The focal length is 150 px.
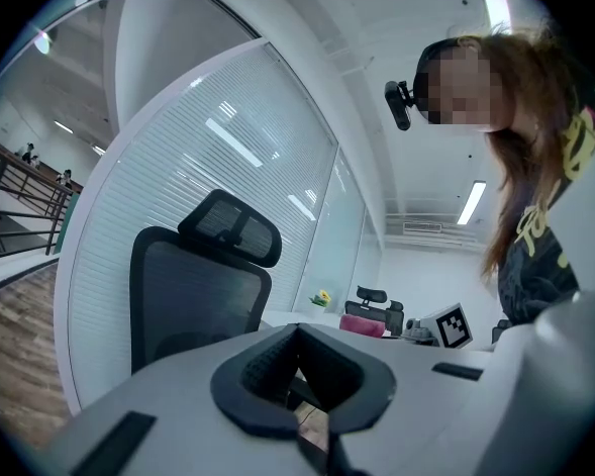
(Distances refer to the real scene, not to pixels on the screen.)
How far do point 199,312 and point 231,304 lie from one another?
12.7 cm

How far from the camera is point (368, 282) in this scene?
8.613ft

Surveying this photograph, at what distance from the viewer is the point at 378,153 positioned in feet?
7.617

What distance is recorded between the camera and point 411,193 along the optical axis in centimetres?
280.7

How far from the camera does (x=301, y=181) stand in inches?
38.46

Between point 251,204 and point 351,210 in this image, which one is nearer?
point 251,204

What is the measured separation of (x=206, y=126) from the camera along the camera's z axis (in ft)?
1.604

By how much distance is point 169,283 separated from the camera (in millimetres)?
349

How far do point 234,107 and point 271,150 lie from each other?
285 mm

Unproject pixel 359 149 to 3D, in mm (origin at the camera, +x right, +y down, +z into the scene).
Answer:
(818, -1187, 1803)

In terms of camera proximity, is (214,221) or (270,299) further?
(270,299)

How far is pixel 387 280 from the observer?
11.425 ft

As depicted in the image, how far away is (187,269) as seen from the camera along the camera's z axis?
0.402 m

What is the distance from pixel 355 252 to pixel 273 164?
1.509 m

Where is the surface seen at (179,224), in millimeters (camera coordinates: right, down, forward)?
(-296, -36, 324)

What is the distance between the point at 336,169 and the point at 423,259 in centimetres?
365.5

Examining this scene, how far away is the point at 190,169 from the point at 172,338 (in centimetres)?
57.0

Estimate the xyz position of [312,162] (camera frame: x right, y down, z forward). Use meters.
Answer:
(0.113, -0.563, 1.067)

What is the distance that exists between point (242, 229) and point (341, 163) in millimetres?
1347

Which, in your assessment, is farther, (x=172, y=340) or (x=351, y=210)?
(x=351, y=210)

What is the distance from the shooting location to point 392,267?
3.561 meters

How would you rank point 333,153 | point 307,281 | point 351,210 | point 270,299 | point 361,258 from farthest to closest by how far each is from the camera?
1. point 361,258
2. point 351,210
3. point 333,153
4. point 307,281
5. point 270,299

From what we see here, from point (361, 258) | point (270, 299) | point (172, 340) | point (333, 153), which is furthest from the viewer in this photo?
point (361, 258)
